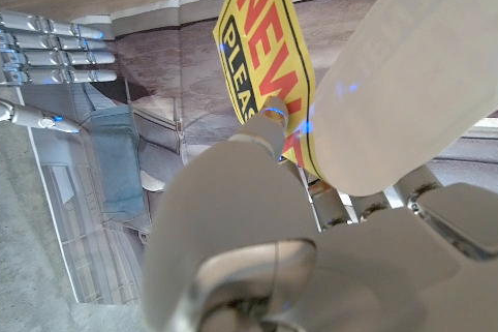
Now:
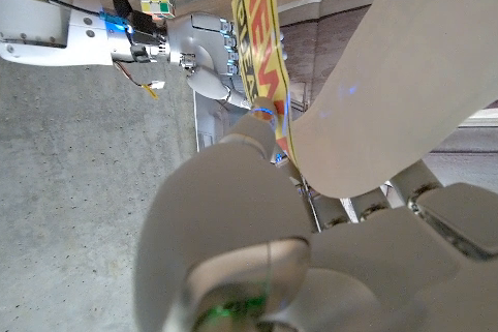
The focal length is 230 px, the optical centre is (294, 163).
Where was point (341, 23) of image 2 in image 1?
[203, 32]
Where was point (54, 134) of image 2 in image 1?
out of view
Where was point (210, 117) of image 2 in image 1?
[60, 142]
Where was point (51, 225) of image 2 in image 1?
out of view
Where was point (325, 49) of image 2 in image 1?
[191, 60]
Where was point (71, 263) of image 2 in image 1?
out of view
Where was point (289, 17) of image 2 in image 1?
[146, 21]
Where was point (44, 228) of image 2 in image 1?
out of view
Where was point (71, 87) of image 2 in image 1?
out of view
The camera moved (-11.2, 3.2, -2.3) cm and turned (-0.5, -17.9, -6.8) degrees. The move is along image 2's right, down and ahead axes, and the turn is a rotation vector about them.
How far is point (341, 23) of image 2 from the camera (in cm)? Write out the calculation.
In image 1: (203, 32)
Lens distortion: small, but non-square pixels can throw off triangulation
Depth by eye: about 53.7 cm
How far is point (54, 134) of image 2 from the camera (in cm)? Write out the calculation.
In image 1: out of view, so can't triangulate
Depth by eye: about 61.2 cm
